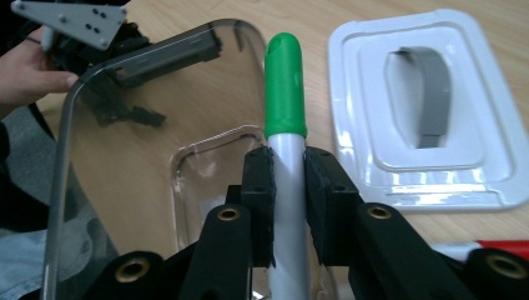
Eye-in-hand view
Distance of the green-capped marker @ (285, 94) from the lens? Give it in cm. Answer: About 11.4 cm from the camera.
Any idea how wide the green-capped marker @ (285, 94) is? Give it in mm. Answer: I'd estimate 17 mm.
